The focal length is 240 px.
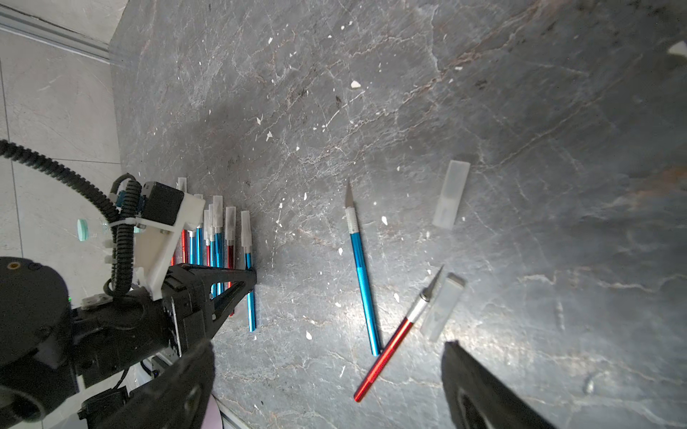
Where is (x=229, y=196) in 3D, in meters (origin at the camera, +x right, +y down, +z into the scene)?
(-0.134, -0.023, 0.320)

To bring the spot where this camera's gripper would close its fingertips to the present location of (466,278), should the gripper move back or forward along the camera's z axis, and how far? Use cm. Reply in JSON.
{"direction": "forward", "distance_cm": 6.4}

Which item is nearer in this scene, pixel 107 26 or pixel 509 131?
pixel 509 131

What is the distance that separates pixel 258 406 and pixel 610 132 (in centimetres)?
40.9

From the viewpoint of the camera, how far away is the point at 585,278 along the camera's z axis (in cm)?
12.6

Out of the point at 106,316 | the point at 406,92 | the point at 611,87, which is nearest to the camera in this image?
the point at 611,87

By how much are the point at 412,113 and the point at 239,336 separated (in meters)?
0.330

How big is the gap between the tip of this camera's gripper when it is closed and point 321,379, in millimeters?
183

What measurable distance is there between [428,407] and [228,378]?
11.80 inches

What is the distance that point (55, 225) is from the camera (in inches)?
22.85

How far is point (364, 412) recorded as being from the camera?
0.217m

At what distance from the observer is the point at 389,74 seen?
0.586 ft

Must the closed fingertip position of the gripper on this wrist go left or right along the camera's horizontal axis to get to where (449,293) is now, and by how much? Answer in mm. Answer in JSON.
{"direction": "right", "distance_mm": 81}

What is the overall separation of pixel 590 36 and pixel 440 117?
0.236 ft

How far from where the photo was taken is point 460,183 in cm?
15.6

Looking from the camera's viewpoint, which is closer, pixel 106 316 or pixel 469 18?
pixel 469 18

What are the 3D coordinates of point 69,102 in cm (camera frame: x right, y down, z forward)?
(-65.8, -26.5, 60.7)

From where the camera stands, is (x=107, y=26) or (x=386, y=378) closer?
(x=386, y=378)

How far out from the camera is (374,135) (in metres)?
0.190

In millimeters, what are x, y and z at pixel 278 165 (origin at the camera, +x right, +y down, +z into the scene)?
(-56, -50, 259)

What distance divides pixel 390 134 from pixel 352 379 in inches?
8.04

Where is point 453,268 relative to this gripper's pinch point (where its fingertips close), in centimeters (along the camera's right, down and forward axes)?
(8.3, -1.7, 6.8)

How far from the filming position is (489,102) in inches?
5.66

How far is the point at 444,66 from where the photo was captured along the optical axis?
0.514 feet

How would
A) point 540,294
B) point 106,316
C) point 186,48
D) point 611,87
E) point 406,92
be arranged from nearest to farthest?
point 611,87, point 540,294, point 406,92, point 106,316, point 186,48

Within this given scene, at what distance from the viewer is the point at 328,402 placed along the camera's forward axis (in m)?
0.241

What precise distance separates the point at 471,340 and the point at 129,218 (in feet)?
0.866
